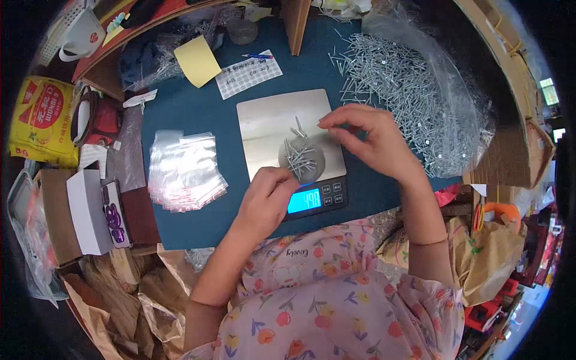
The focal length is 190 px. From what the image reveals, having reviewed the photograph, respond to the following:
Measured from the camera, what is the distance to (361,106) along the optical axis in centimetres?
19.0

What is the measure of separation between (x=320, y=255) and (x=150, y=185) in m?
0.37

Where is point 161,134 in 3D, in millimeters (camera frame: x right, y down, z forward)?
(-259, -90, 305)

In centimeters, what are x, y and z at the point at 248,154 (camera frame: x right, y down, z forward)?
(-6.3, -4.0, 29.0)

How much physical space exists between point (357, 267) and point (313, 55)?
1.463 ft

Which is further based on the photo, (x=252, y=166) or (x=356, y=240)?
(x=356, y=240)

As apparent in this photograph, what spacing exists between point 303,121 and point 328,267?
261 millimetres

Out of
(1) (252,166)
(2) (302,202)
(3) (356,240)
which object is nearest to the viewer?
(1) (252,166)

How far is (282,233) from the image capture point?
0.34 meters

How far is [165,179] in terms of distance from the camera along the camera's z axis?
305 mm

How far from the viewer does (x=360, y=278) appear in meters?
0.25

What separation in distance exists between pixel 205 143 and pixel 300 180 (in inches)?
7.43

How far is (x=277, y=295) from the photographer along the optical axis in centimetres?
22.8

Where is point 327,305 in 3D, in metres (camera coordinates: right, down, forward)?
(0.053, 0.173, 0.205)

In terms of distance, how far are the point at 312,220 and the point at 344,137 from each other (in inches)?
6.98

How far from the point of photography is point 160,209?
30.8 cm

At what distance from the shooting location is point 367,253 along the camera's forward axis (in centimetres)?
38.8

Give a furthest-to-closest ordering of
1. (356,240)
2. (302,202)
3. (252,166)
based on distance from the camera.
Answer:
(356,240), (302,202), (252,166)

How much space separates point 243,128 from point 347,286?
0.972 ft

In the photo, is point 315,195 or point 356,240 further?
point 356,240

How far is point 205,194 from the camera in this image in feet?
1.03

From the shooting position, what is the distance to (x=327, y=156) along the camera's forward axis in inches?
11.82

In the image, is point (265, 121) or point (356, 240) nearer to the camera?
point (265, 121)
